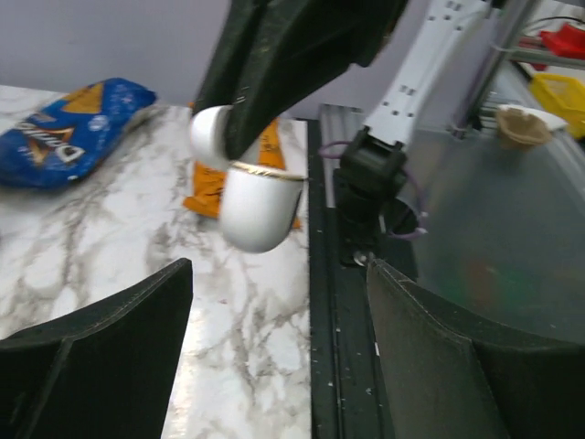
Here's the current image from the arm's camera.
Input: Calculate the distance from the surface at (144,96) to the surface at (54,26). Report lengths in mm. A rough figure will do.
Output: 235 mm
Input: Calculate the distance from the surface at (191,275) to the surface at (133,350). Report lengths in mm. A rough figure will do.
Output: 58 mm
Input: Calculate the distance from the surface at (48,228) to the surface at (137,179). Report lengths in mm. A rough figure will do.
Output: 140 mm
